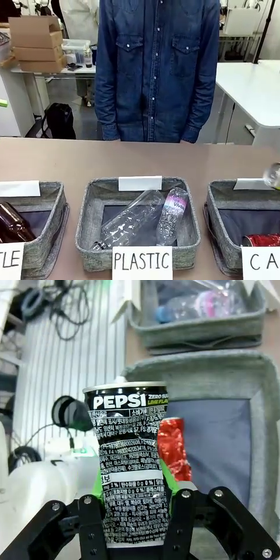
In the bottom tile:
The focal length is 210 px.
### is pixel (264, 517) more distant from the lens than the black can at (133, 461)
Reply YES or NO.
YES

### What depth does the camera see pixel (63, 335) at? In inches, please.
25.5 in

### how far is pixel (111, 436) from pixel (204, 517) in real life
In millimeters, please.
71 mm

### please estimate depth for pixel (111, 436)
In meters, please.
0.122 m

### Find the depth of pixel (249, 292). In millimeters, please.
286 mm

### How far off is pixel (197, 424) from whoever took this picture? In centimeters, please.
34.7 cm

